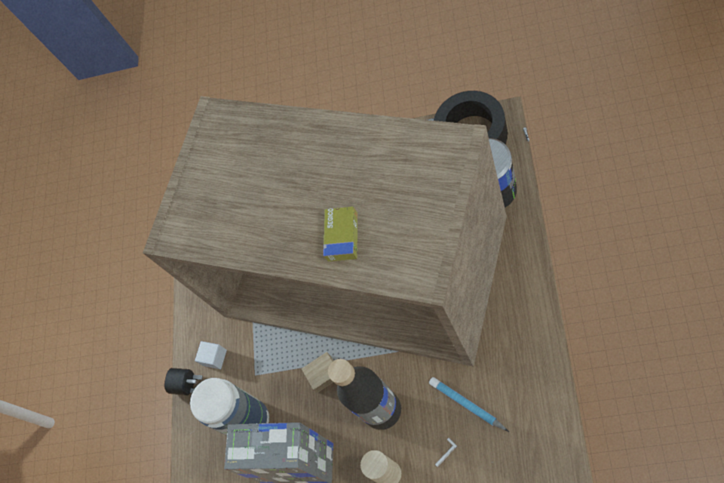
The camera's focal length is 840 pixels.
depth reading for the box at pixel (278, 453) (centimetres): 110
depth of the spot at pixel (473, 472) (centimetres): 118
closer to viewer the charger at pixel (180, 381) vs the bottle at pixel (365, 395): bottle
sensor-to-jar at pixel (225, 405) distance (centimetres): 116
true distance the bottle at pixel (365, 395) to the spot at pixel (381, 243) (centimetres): 21
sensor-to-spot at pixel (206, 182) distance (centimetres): 115
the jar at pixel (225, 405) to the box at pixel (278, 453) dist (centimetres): 11
